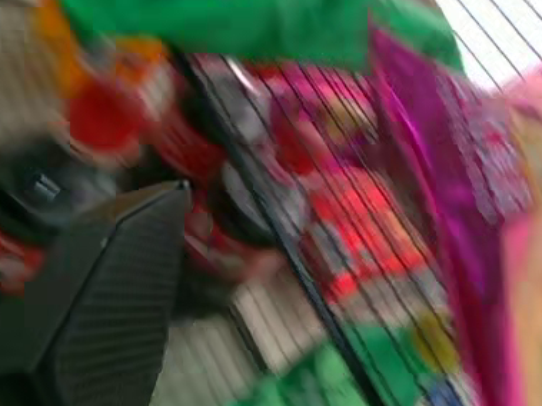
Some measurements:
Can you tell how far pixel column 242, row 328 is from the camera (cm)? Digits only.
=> 39.8
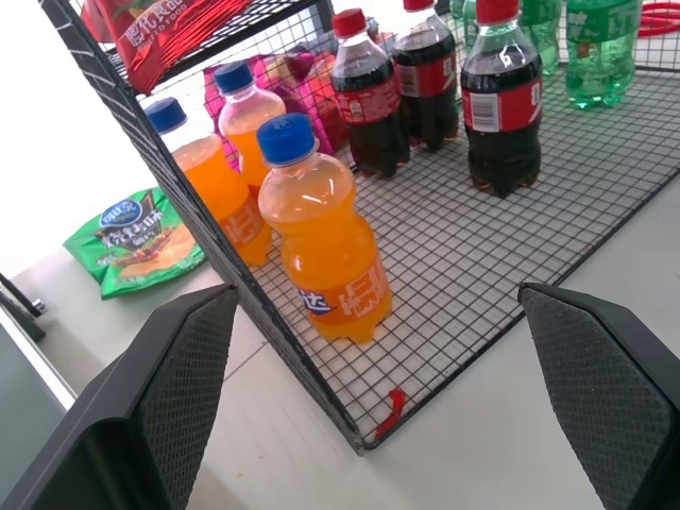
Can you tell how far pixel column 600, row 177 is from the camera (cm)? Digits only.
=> 34.6
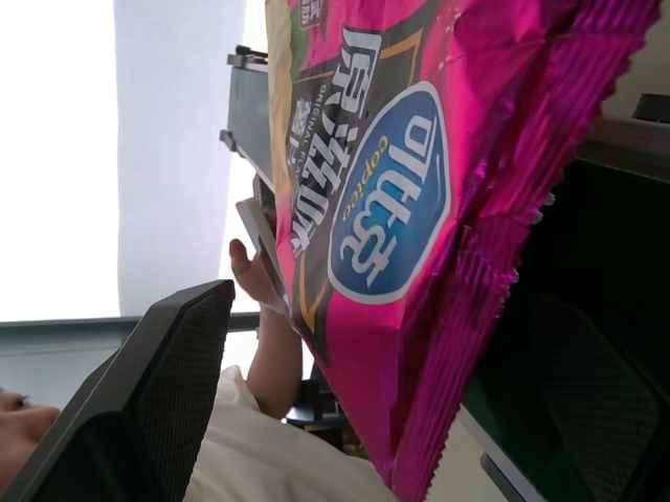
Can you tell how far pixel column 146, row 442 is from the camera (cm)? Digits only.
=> 6.0
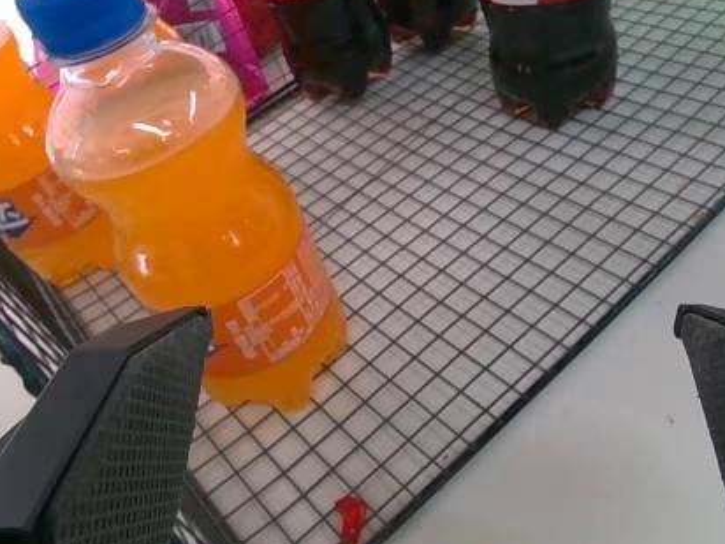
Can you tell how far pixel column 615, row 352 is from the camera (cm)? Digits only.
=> 23.2
